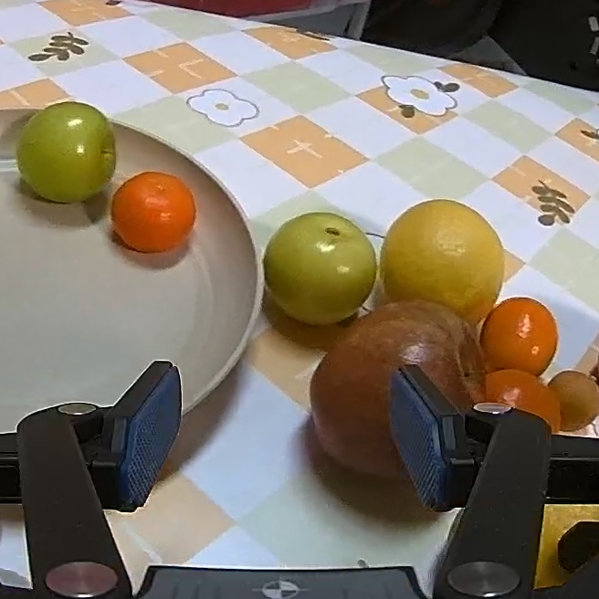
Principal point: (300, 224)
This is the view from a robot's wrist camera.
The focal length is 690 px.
**Question:** What is the camera-relative position of the green apple, in cm, with the axes x right, y down, z forward?
**Answer:** (-9.4, -2.9, 28.8)

